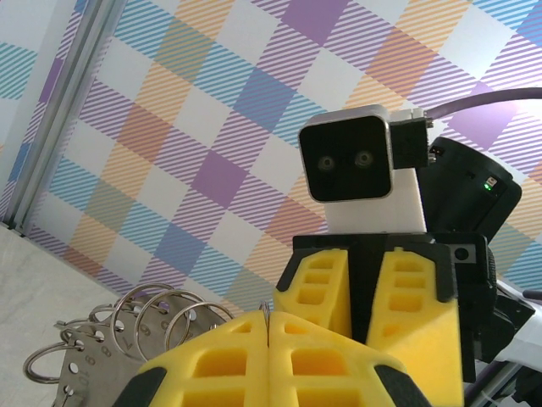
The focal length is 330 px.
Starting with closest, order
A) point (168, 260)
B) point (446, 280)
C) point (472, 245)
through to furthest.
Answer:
point (446, 280), point (472, 245), point (168, 260)

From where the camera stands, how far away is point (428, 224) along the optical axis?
221 millimetres

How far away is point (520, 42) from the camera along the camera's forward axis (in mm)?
556

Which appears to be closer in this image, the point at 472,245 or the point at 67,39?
the point at 472,245

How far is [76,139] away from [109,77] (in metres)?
0.146

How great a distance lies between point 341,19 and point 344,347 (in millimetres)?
629

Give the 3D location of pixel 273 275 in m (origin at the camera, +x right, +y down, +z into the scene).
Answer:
(0.014, 0.149, 0.696)

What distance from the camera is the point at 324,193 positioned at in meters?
0.173

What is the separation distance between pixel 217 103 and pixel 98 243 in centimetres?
40.1

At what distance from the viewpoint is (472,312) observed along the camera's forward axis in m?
0.157

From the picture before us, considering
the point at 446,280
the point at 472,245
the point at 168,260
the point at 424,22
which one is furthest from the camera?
the point at 168,260

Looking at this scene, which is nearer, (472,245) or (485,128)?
(472,245)

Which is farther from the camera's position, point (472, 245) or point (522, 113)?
point (522, 113)

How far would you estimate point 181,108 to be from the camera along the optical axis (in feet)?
2.112

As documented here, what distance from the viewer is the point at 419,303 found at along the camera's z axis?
0.112 m

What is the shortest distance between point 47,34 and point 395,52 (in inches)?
23.51

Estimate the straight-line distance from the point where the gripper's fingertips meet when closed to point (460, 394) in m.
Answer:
0.065

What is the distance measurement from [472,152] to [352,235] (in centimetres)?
11.0

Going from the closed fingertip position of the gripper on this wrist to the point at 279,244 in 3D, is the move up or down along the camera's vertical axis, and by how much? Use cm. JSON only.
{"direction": "down", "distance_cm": 4.6}

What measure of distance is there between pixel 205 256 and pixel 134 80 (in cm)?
37.7

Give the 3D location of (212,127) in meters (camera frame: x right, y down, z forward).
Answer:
(-0.105, -0.149, 0.645)

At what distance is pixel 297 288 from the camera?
0.132 m

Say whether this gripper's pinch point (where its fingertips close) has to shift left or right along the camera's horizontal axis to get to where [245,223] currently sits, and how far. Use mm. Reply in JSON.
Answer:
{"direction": "left", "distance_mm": 44}

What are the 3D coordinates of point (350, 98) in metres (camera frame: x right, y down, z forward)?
(0.153, -0.193, 0.605)

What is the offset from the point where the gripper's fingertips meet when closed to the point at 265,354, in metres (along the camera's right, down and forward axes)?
(-0.001, -0.005, -0.025)

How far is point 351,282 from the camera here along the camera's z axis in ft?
0.551

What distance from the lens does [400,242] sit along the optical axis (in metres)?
0.150
